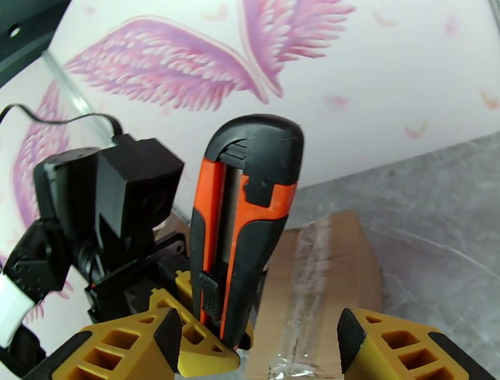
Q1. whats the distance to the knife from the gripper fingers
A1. 3.3 cm.

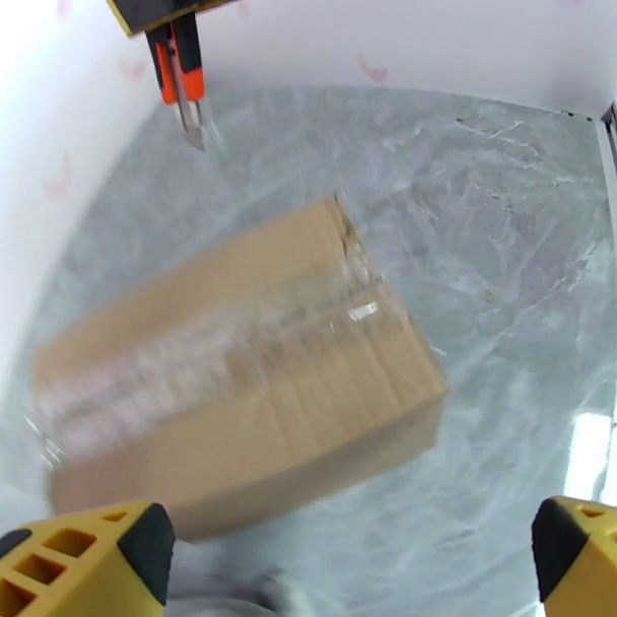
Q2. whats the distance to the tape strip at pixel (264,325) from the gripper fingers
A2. 13.5 cm.

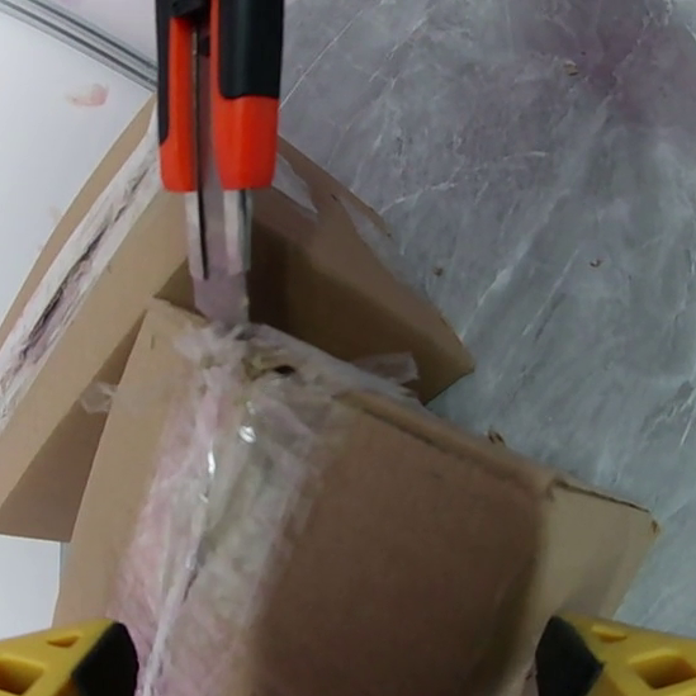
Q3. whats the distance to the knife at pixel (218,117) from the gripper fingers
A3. 10.7 cm.

